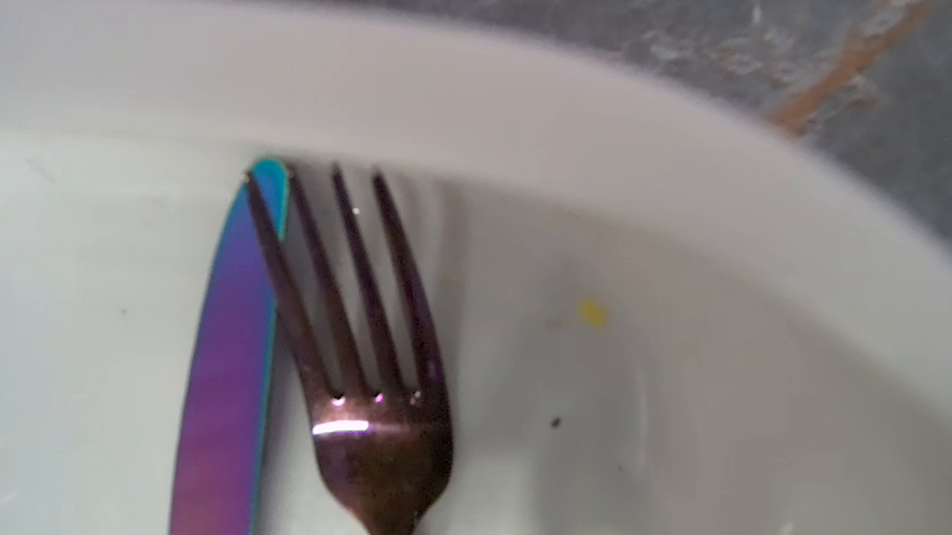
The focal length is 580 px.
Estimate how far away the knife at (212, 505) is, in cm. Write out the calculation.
True span ~ 1.4 cm
Opposite edges: (171, 501), (252, 510)
Apparent span = sqrt((252 - 171)**2 + (510 - 501)**2) = 81 px
Depth = focal length * true span / apparent span = 580 * 1.4 / 81 = 10.0 cm
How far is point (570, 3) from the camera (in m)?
0.082
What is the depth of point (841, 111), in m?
0.086
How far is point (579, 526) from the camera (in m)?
0.101
